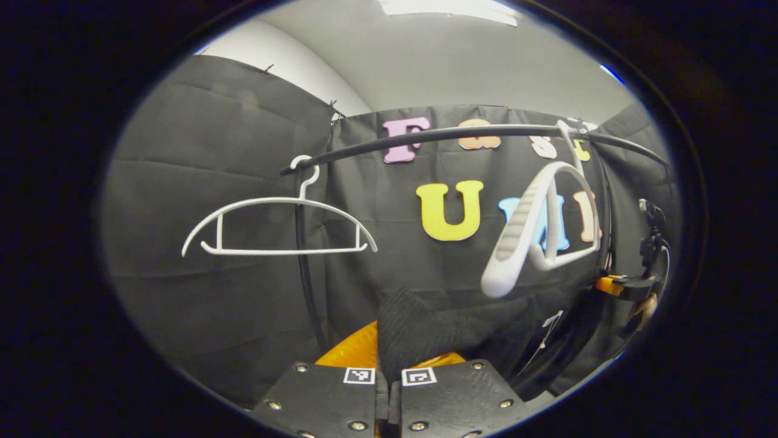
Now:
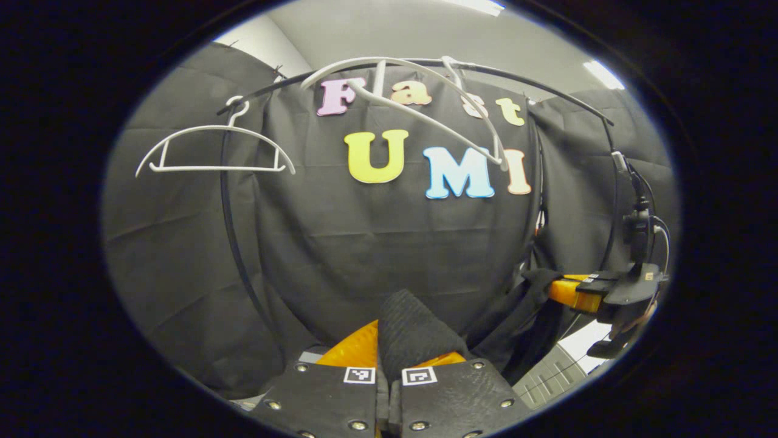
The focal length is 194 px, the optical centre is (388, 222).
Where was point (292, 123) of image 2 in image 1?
[359, 171]
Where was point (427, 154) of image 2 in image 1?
[502, 206]
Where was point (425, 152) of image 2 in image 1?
[501, 204]
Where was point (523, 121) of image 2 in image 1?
[588, 155]
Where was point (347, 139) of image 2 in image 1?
[419, 191]
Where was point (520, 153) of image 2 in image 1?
[591, 194]
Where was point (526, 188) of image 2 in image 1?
[598, 233]
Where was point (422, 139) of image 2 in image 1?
[496, 189]
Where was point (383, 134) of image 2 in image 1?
[456, 185]
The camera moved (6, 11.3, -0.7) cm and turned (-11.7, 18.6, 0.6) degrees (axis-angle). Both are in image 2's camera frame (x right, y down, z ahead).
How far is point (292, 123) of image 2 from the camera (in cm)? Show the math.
In image 1: (359, 171)
Lens distortion: too large to triangulate
Depth ≈ 88.9 cm
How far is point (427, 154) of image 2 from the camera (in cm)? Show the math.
In image 1: (502, 206)
Lens distortion: too large to triangulate
Depth ≈ 83.7 cm
